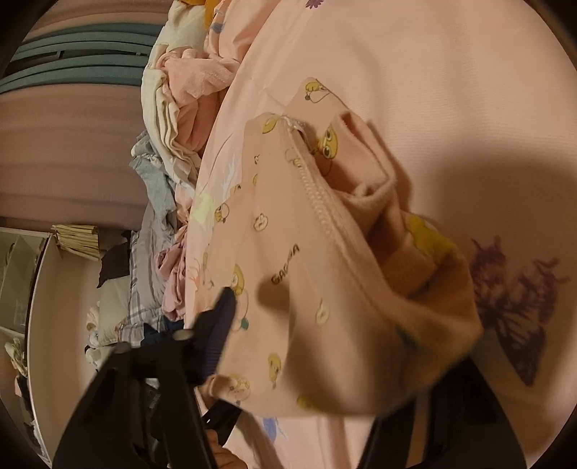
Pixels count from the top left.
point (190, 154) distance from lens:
14.1 inches
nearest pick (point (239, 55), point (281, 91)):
point (281, 91)
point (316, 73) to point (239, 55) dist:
9.1 inches
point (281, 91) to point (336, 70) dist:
2.9 inches
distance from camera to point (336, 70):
4.6 inches
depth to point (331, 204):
2.9 inches
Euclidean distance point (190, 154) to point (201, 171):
2.2 inches
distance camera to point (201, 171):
13.4 inches
